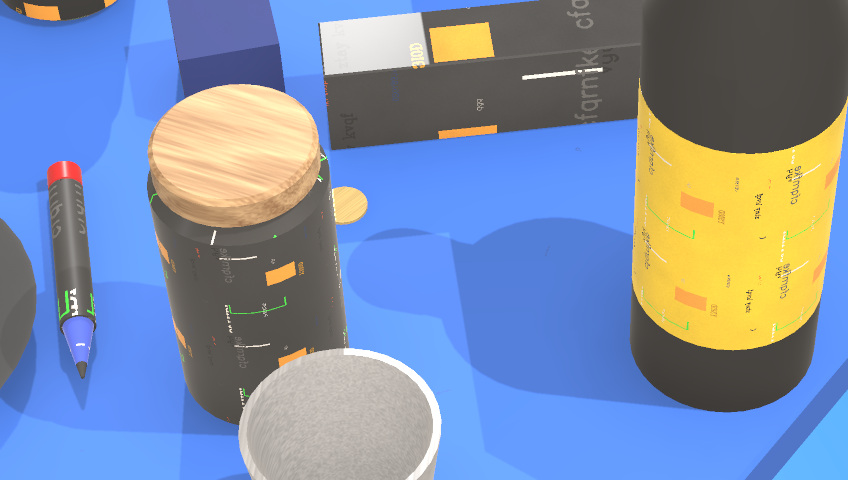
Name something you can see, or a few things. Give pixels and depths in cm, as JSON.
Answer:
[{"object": "marker", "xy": [72, 259], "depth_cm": 95.0}, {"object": "box", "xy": [480, 70], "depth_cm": 97.9}]

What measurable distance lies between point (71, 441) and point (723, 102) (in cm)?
30.9

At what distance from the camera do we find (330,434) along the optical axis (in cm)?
85.2

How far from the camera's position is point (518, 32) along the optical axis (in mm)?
985

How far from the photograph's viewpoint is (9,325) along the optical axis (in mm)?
929

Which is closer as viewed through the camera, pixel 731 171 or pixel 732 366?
pixel 731 171

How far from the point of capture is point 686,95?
30.63 inches

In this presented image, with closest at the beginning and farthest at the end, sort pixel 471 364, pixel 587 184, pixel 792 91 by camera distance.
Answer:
pixel 792 91
pixel 471 364
pixel 587 184

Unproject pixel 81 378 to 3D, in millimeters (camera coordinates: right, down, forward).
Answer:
(-141, 57, 917)

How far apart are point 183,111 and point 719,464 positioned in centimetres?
25.3

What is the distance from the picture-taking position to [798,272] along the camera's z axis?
84.6 centimetres

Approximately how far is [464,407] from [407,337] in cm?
4.4

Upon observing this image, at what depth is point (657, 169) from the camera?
0.819 metres

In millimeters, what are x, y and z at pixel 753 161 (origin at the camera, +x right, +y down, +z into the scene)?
(117, -28, 790)

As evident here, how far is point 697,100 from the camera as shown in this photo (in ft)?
2.546

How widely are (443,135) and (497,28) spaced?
5.6 cm

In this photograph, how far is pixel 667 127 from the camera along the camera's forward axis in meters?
0.798

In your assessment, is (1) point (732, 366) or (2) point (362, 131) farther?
(2) point (362, 131)
